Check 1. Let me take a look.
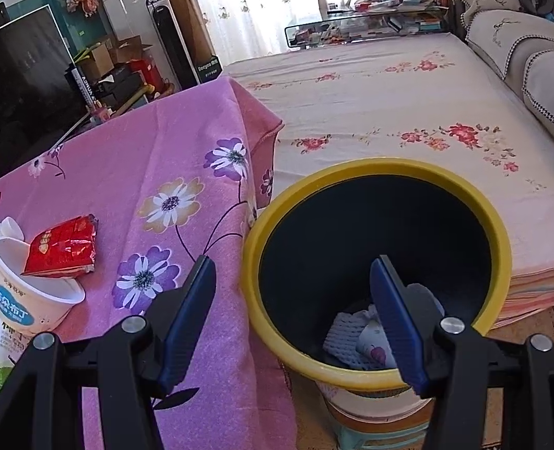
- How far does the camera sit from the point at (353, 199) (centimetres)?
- 34.6 centimetres
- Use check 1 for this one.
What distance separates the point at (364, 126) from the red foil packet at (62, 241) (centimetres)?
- 119.3 centimetres
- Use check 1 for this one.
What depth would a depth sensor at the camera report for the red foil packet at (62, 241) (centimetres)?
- 24.1 centimetres
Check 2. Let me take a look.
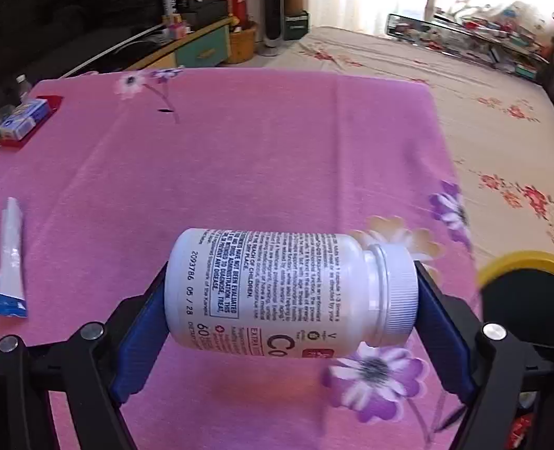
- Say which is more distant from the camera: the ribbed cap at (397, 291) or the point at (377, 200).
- the point at (377, 200)
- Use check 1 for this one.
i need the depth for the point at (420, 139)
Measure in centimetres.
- 106.4 centimetres
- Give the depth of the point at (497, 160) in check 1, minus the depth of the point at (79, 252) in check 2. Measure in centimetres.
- 64.7 centimetres
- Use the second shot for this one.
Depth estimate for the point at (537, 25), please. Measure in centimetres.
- 146.8 centimetres
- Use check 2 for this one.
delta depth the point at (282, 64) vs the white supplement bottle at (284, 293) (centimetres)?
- 151.6 centimetres
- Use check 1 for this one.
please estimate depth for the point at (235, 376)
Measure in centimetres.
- 17.3 centimetres
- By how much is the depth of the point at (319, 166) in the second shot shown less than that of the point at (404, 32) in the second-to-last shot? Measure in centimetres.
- 158.0 centimetres
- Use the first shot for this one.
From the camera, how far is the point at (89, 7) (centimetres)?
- 166.6 centimetres
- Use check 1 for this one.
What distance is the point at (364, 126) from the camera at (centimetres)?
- 121.8 centimetres
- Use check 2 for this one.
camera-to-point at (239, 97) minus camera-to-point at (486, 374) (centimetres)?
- 29.3 centimetres
